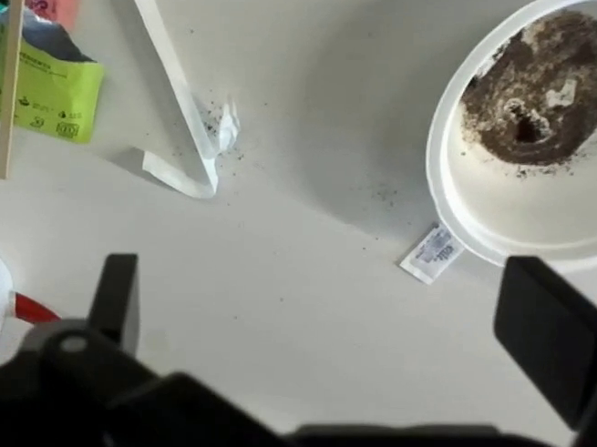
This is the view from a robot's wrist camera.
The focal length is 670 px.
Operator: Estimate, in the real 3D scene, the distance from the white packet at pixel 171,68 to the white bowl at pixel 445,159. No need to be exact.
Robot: 15 cm.
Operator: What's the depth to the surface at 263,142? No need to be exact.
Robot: 38 cm.
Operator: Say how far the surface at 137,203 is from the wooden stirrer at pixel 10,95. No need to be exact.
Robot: 10 cm.
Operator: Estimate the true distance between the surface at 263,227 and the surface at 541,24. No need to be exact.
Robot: 18 cm.
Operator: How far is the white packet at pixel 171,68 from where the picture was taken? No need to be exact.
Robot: 35 cm.
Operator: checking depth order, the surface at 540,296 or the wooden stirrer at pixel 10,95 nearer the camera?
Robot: The surface at 540,296.
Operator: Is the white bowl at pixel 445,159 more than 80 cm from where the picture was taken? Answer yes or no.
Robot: No.
